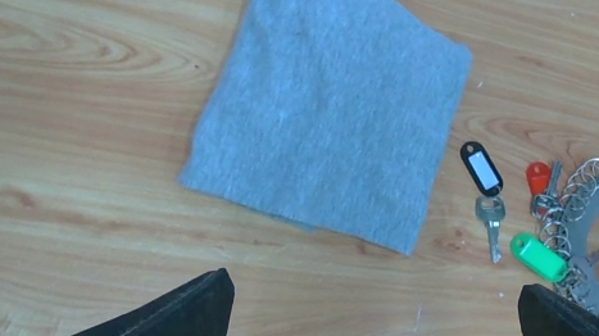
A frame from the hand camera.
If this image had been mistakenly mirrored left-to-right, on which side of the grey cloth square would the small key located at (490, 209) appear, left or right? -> Left.
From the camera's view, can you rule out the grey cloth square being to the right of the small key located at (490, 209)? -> Yes.
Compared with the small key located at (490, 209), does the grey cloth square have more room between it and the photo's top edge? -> No.
